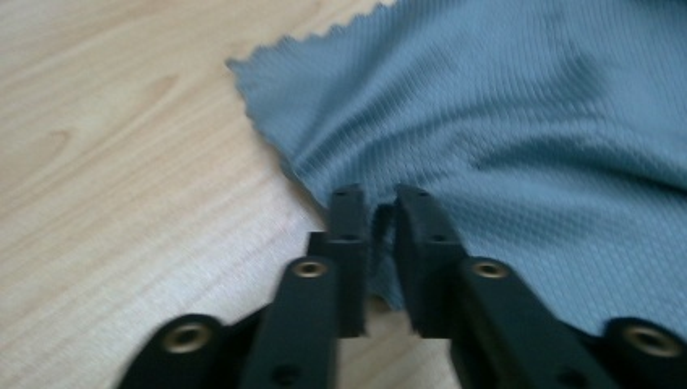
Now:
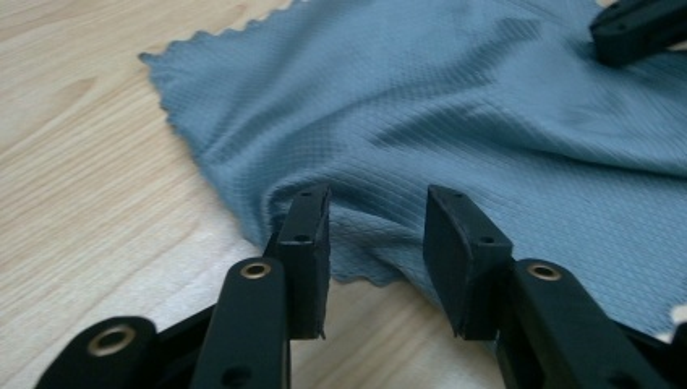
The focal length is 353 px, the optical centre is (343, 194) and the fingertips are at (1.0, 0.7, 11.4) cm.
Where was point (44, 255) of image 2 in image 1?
[139, 251]
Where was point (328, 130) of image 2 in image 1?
[414, 146]
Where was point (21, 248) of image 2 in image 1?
[117, 244]
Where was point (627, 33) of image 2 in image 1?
out of view
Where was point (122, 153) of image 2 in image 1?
[207, 151]
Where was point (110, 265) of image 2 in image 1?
[202, 265]
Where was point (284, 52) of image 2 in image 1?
[369, 59]
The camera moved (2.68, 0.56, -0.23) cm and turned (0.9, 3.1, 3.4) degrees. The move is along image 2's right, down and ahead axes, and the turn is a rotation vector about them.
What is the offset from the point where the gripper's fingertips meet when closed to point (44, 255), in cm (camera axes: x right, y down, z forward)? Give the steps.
In image 1: (139, 251)
Lens distortion: small
Corrected for the turn = (139, 251) rotated by (-0.9, -3.1, -3.4) degrees = (116, 272)
Shift in x = 116 - 44 = 72 px
Pixels from centre = 116 - 343 = -227 px
Depth = (focal length · move right - pixels from centre · move ahead) / shift = (353 · 2.68 - (-227) · (-0.23)) / 72 = (946.04 - 52.21) / 72 = 893.83 / 72 = 12.4 cm
Right of the camera = (x - centre x) · depth / focal length = (44 - 343) · 12.4 / 353 = -10.5 cm
Down from the camera = (y - centre y) · depth / focal length = (255 - 194) · 12.4 / 353 = 2.1 cm
Offset = (right, down, depth) - fingertips = (-10.5, 2.1, 12.4) - (1.0, 0.7, 11.4) = (-11.5, 1.4, 1.0) cm
Is that point where the fingertips would close? no
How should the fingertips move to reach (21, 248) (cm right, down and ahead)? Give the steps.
In image 1: (117, 244)
Lens distortion: small
Corrected for the turn = (117, 244) rotated by (-0.9, -3.1, -3.4) degrees = (92, 266)
Shift in x = 92 - 21 = 71 px
Pixels from centre = 92 - 343 = -251 px
Depth = (focal length · move right - pixels from centre · move ahead) / shift = (353 · 2.68 - (-251) · (-0.23)) / 71 = (946.04 - 57.73) / 71 = 888.31 / 71 = 12.5 cm
Right of the camera = (x - centre x) · depth / focal length = (21 - 343) · 12.5 / 353 = -11.4 cm
Down from the camera = (y - centre y) · depth / focal length = (248 - 194) · 12.5 / 353 = 1.9 cm
Offset = (right, down, depth) - fingertips = (-11.4, 1.9, 12.5) - (1.0, 0.7, 11.4) = (-12.4, 1.2, 1.1) cm
Is that point where the fingertips would close? no
